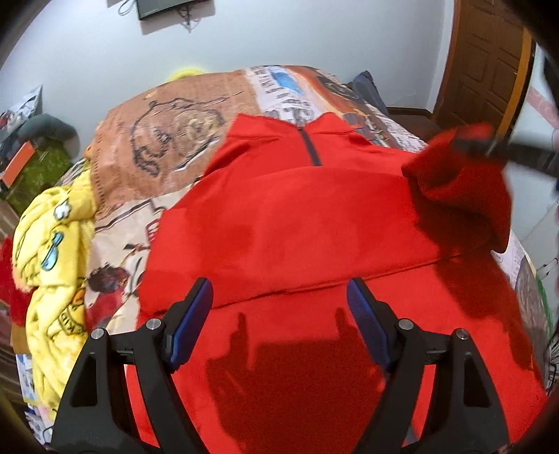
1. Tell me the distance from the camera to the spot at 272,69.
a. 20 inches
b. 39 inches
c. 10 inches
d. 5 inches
a.
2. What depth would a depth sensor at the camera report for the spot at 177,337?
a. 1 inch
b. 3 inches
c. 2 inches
b.
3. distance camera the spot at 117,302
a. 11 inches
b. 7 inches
a.
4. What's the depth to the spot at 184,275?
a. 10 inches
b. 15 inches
a.
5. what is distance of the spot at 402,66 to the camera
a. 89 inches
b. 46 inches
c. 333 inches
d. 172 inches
b.
